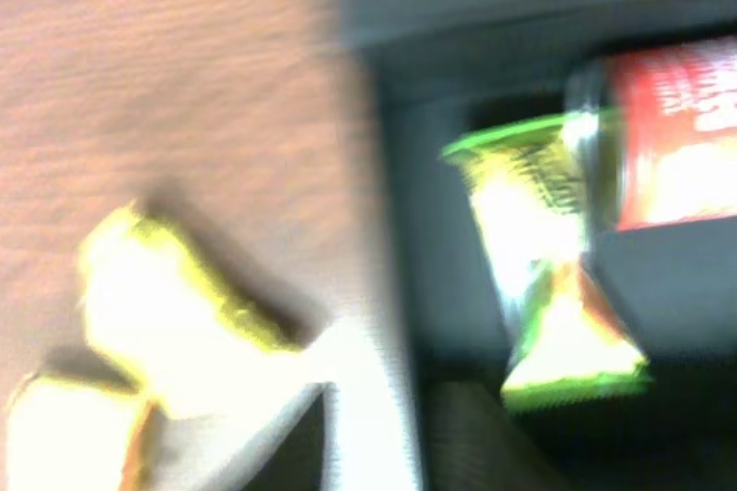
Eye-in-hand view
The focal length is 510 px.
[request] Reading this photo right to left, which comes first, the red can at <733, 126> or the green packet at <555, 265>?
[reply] the red can
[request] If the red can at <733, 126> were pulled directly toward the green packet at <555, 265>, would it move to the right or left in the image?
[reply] left
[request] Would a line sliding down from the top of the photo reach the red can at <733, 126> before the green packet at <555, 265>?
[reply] yes
